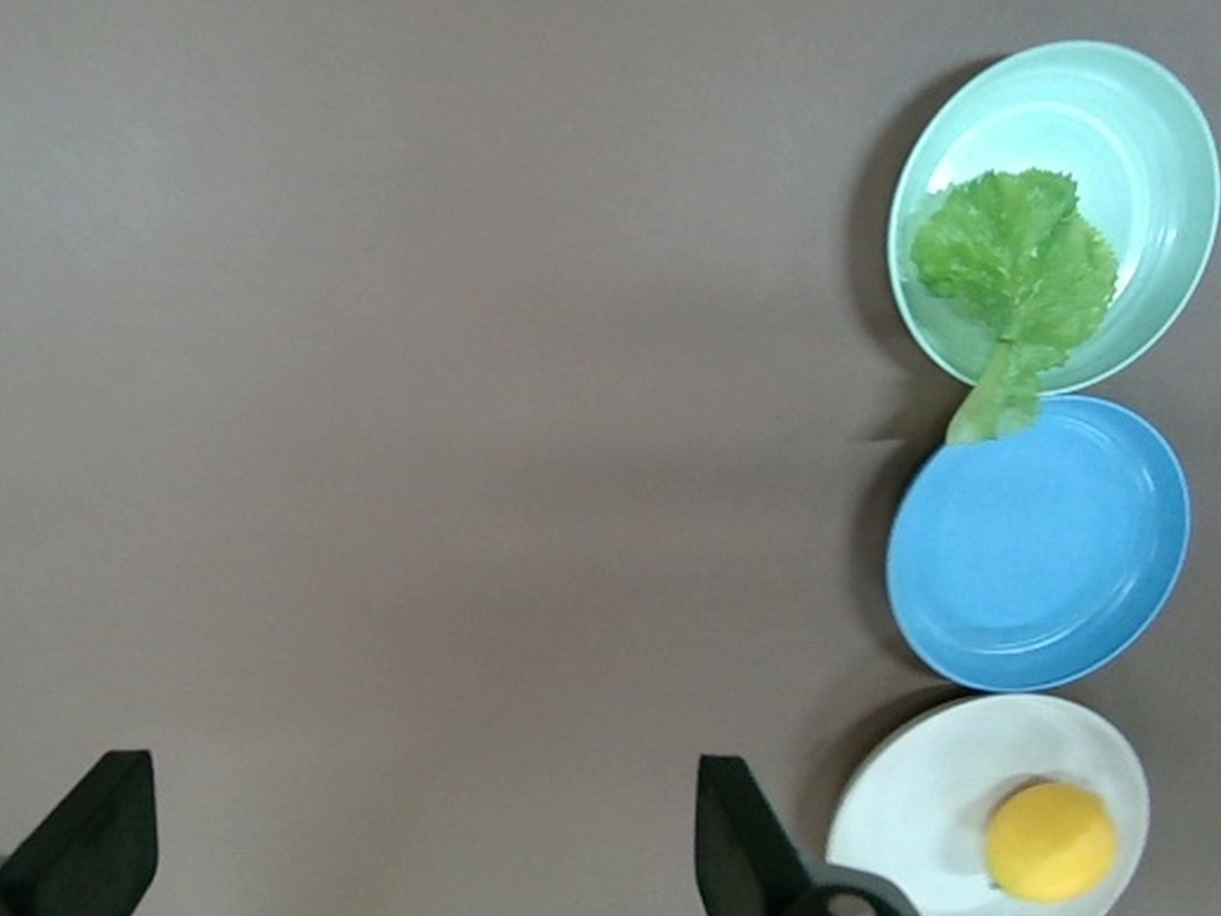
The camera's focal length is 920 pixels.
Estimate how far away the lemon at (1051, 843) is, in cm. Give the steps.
True size ≈ 7.6 cm
Opposite edges: (1051, 782), (1051, 902)
Size in pixels = 902 - 782 = 120 px
Distance = focal length · true size / size in pixels = 920 · 7.6 / 120 = 58.3 cm
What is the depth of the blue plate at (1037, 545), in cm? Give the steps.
True size ≈ 20.2 cm
Opposite edges: (895, 614), (1187, 484)
Size in pixels = √((1187 - 895)² + (614 - 484)²) = 320 px
Distance = focal length · true size / size in pixels = 920 · 20.2 / 320 = 58.1 cm
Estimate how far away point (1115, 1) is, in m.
0.520
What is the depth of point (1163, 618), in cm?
62.2
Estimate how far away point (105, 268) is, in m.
0.517
